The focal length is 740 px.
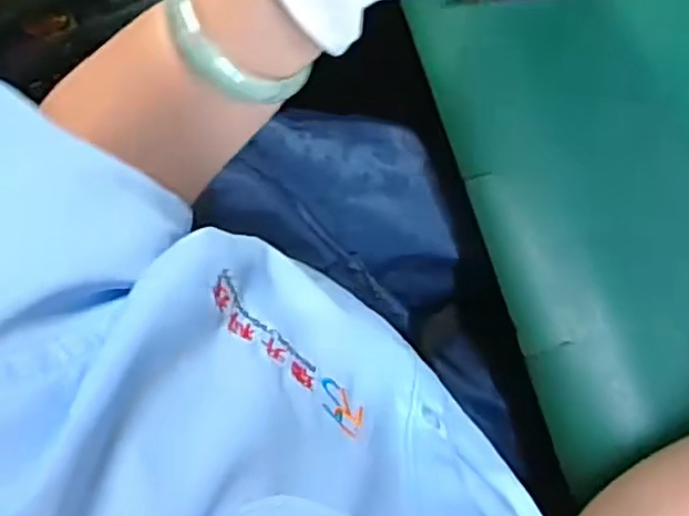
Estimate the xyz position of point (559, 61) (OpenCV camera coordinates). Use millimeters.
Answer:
(149, -135, 492)

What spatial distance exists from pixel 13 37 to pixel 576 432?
1.820 ft

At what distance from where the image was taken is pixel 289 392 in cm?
26.8

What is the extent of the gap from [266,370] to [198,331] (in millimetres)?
30

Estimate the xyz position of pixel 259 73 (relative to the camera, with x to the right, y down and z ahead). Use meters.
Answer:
(-0.036, -0.081, 0.325)

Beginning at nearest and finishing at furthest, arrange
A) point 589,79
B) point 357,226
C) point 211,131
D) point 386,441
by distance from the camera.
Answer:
point 386,441 → point 211,131 → point 589,79 → point 357,226

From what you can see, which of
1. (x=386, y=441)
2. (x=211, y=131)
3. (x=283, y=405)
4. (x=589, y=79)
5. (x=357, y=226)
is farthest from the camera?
(x=357, y=226)

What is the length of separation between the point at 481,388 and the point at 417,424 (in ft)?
0.773

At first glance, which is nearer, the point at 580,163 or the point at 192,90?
the point at 192,90

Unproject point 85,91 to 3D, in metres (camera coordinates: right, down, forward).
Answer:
(-0.119, -0.078, 0.353)

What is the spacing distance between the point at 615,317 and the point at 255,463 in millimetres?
337

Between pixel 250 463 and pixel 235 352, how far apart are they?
0.043 meters

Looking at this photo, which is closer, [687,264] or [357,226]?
[687,264]

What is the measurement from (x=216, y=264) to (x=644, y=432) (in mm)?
349

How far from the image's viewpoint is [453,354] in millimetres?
590

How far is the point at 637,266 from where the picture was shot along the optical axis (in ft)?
1.603

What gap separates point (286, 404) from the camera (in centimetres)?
26.2

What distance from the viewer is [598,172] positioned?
49.3 cm

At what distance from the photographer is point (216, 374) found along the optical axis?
0.800ft

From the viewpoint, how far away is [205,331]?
25.3 cm

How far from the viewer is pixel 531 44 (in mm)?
499

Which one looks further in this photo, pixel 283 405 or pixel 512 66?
pixel 512 66

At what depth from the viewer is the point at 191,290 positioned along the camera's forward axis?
0.831ft
